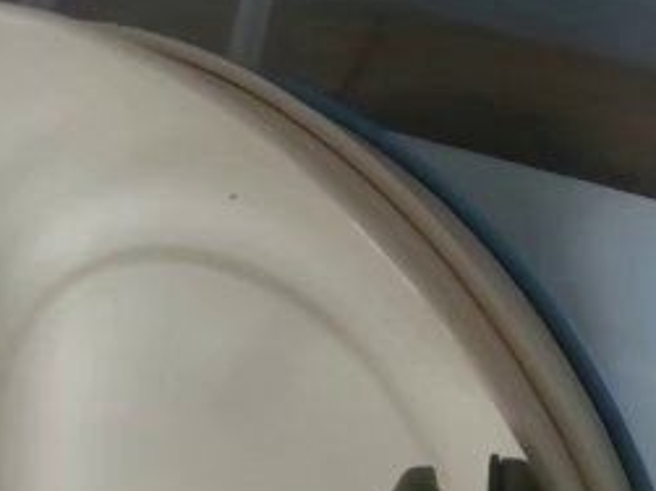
Q: Roughly how far is the spot at column 105, row 403 from the spot at column 145, row 479 in the actual scene in inches?
A: 0.7 inches
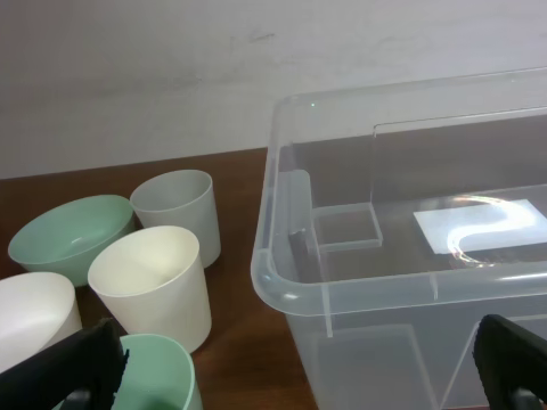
Q: Roughly how far is the spot at column 52, row 372 from the spot at column 270, row 245 in the actual scene in inches?
A: 4.2 inches
